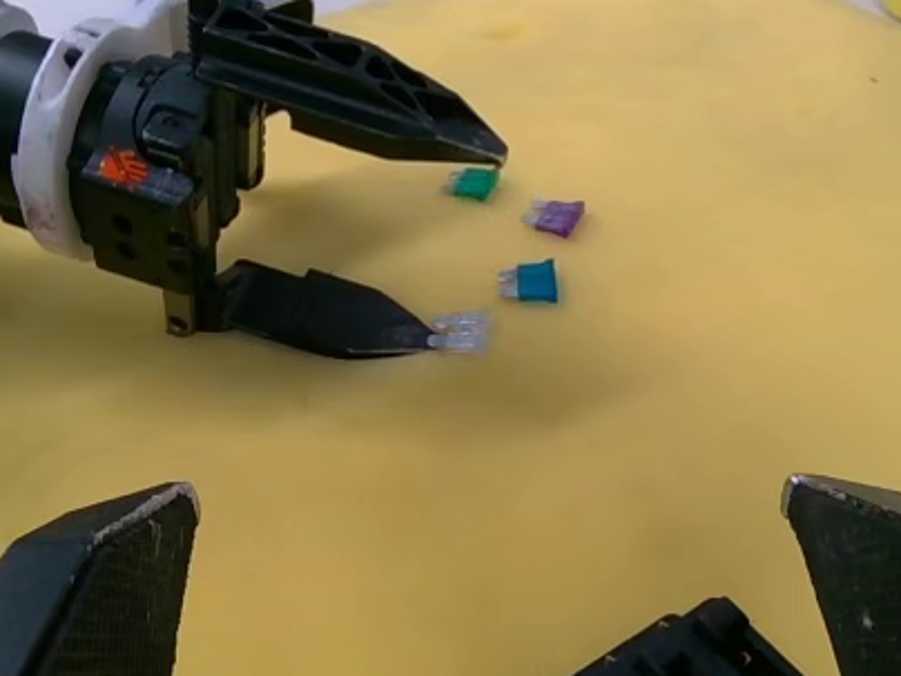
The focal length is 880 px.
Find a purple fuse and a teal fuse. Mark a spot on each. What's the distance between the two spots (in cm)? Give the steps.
Purple fuse: pixel (551, 215), depth: about 31.5 cm
Teal fuse: pixel (531, 282), depth: about 28.7 cm
Offset across the image: about 3.1 cm
Depth offset = 31.5 - 28.7 = 2.8 cm
Distance = sqrt(offset across the image^2 + depth offset^2) = sqrt(3.1^2 + 2.8^2) = 4.2 cm
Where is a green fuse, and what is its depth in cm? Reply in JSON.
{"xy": [476, 181], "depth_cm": 33.3}
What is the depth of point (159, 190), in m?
0.222
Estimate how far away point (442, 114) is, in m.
0.225
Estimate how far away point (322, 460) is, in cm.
23.7
